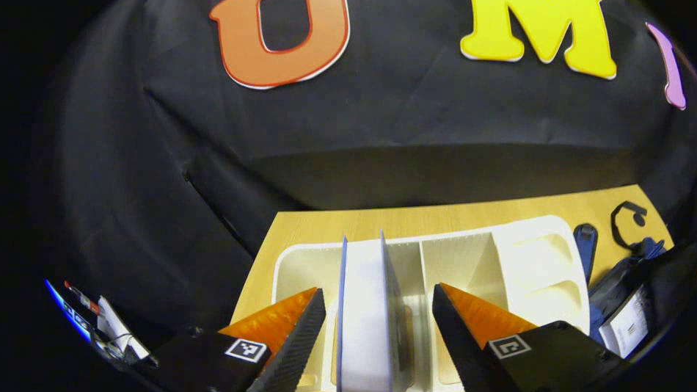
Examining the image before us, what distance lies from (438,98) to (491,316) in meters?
0.319

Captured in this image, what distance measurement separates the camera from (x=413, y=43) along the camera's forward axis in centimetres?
25.0

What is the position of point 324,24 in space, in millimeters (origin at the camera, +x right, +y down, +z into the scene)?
(-45, -270, 245)

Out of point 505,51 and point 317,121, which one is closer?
point 505,51

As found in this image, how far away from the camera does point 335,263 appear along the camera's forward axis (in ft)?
0.858

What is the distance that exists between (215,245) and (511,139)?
2.744 ft

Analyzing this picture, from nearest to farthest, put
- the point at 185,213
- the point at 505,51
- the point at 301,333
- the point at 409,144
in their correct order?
1. the point at 301,333
2. the point at 505,51
3. the point at 409,144
4. the point at 185,213

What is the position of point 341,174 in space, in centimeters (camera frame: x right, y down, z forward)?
(-1.4, -4.7, 44.9)

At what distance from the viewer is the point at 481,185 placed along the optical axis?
37.1 centimetres

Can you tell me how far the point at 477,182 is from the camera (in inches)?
14.58

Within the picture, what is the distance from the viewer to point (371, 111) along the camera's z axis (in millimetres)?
349

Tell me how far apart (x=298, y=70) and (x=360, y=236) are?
35.6cm

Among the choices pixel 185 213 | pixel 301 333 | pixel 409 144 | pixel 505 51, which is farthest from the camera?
pixel 185 213

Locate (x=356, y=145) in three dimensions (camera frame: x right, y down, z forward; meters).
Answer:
(0.013, -0.098, 0.396)

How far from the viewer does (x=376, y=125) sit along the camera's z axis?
0.363 m

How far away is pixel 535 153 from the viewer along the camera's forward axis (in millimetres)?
281

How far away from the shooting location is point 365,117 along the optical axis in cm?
35.8

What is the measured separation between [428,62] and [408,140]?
0.146 m

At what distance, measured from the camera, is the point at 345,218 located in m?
0.505

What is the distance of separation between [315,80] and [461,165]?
283 mm

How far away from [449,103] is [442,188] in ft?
0.596

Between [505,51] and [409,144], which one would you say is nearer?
[505,51]

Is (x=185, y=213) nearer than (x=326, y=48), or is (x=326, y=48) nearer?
(x=326, y=48)
